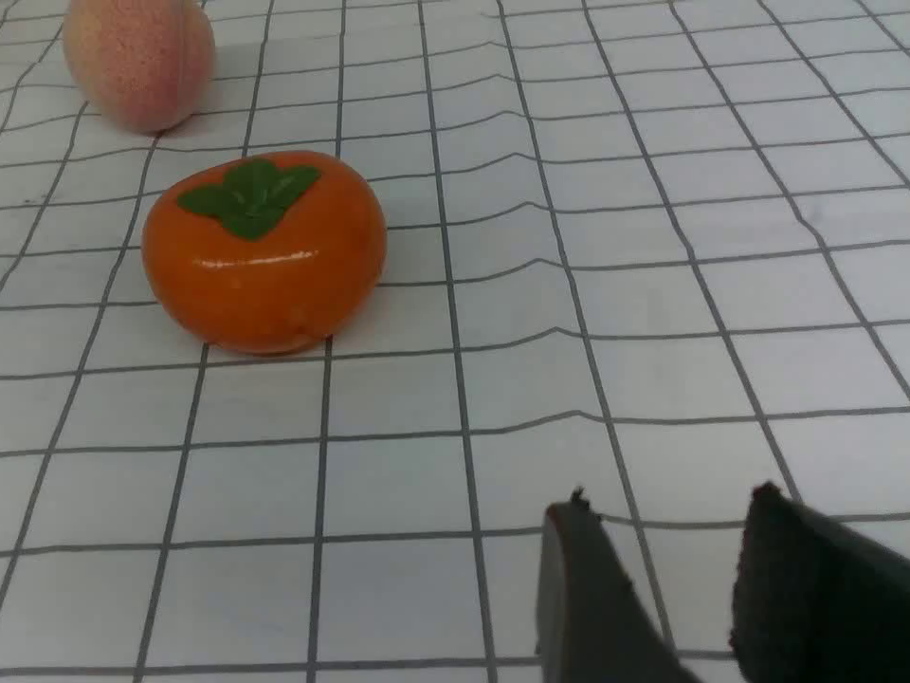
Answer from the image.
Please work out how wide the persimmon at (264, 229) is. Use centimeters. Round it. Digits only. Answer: 8
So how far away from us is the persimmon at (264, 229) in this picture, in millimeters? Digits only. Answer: 284
